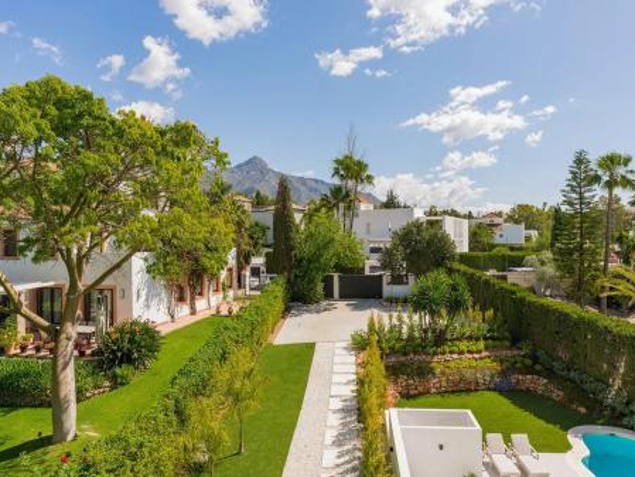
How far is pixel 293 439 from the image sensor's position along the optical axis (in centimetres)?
1170

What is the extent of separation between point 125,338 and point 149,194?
7318 millimetres

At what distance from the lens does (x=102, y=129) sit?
1098cm

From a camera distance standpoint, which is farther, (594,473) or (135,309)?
(135,309)

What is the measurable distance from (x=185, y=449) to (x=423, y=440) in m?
5.35

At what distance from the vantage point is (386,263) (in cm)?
3096

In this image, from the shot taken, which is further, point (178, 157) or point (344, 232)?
point (344, 232)

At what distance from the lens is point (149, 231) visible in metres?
11.1

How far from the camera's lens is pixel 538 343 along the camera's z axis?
17396 millimetres

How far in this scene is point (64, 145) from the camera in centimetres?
1056

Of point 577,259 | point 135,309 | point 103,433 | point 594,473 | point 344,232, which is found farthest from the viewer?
point 344,232

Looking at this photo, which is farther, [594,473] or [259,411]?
[259,411]

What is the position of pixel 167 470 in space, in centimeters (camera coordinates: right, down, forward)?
(-278, 431, 838)

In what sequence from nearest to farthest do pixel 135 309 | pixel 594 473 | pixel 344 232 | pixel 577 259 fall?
pixel 594 473
pixel 135 309
pixel 577 259
pixel 344 232

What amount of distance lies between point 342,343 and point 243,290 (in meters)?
18.1

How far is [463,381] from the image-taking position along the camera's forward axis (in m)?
15.8

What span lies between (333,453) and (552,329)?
1038 centimetres

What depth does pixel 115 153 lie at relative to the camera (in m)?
11.0

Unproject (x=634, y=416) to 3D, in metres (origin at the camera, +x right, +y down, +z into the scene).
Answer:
(9.06, 5.10, 12.43)

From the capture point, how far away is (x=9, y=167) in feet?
35.7

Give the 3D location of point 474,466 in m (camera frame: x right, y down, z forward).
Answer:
(3.59, 5.21, 10.06)

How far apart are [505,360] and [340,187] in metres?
26.3

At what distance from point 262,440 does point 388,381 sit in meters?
5.77
